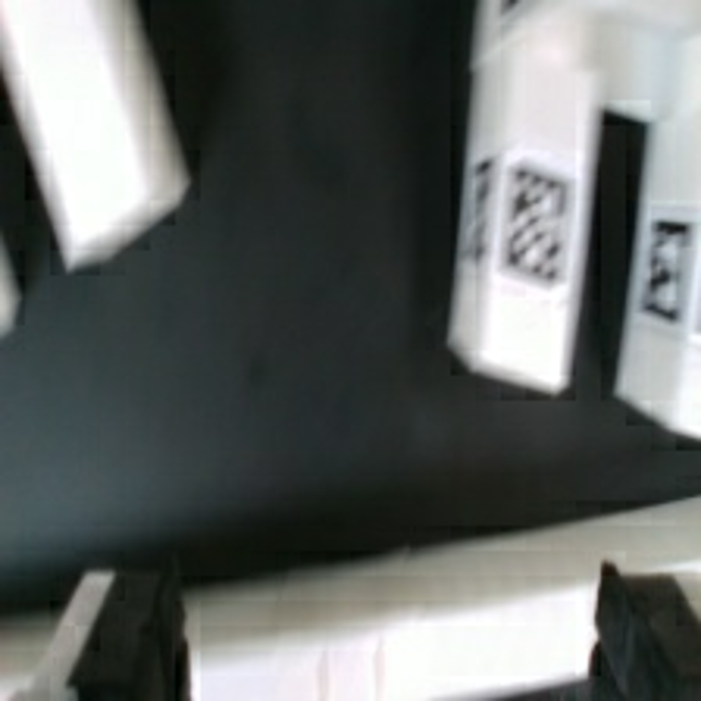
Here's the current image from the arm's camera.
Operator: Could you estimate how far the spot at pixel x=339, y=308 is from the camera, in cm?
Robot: about 19.1 cm
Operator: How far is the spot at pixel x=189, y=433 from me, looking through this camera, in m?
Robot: about 0.193 m
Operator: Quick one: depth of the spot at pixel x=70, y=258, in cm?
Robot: about 18.5 cm
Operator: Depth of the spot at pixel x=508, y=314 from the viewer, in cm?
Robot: about 16.4 cm
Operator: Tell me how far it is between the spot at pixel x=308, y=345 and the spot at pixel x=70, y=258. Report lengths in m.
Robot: about 0.090 m
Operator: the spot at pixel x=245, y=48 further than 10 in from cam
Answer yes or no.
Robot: no
